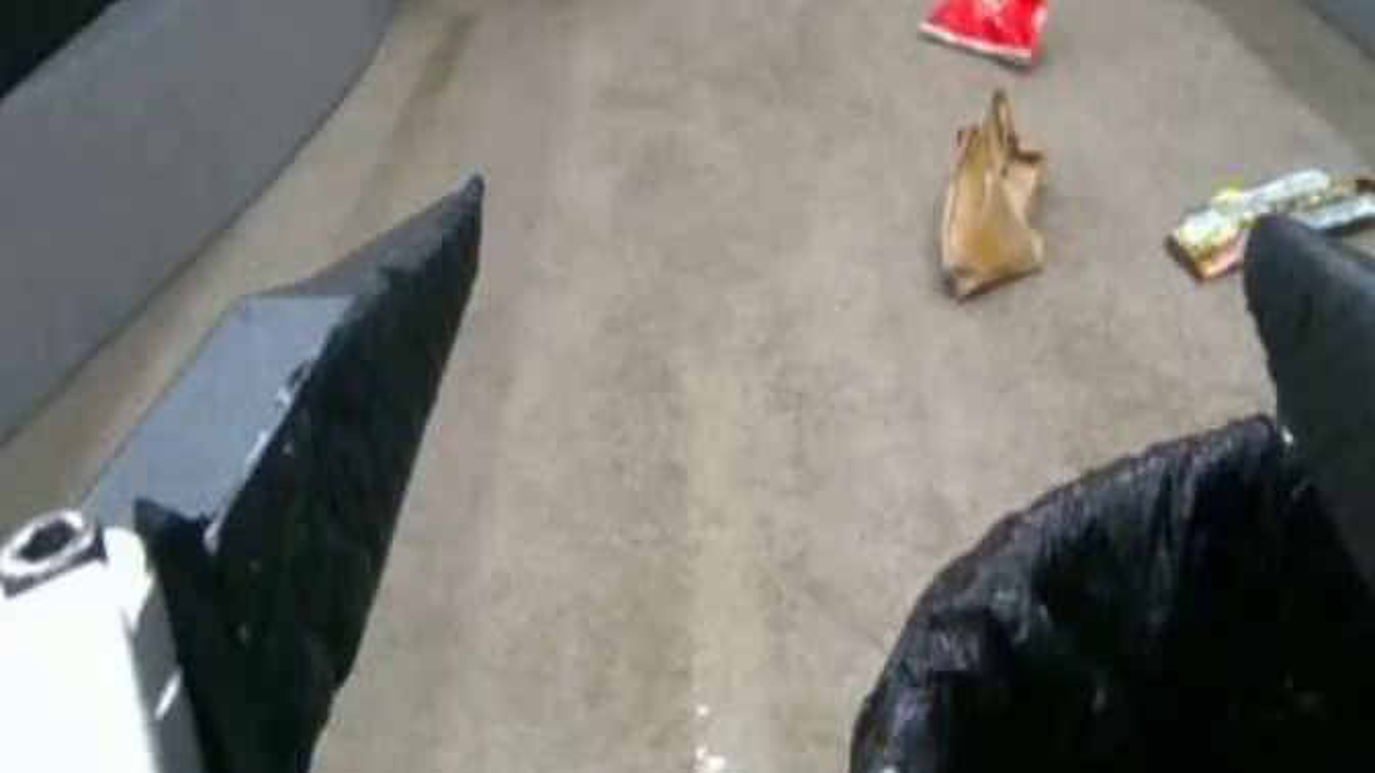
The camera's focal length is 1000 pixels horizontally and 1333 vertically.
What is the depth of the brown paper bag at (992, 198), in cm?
85.1
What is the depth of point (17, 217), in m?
0.748
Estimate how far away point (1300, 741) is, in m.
0.261
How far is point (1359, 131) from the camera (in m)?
0.998
